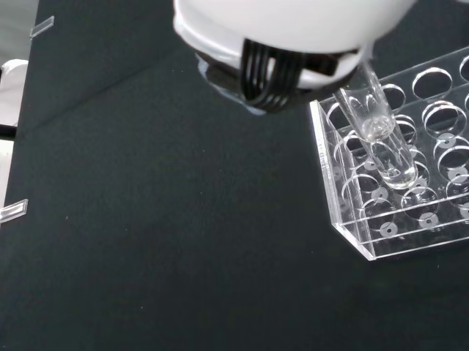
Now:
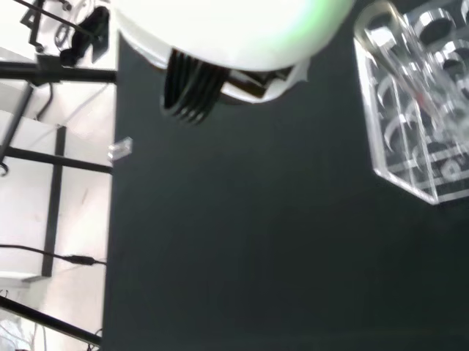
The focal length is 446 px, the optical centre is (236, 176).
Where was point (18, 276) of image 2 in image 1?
out of view
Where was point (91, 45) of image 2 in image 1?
out of view
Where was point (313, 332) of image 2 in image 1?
out of view
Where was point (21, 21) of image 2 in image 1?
out of view
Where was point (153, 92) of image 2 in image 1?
[59, 150]
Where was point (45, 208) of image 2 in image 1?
out of view
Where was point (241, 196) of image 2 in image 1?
[158, 265]
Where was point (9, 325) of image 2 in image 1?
out of view
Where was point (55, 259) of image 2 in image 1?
out of view
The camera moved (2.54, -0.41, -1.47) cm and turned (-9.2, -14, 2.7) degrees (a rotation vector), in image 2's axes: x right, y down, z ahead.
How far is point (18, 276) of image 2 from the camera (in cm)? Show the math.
Match in image 1: out of view, so can't triangulate
Estimated depth: about 210.9 cm
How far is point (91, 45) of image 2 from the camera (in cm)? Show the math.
Match in image 1: out of view, so can't triangulate
Estimated depth: about 222.1 cm
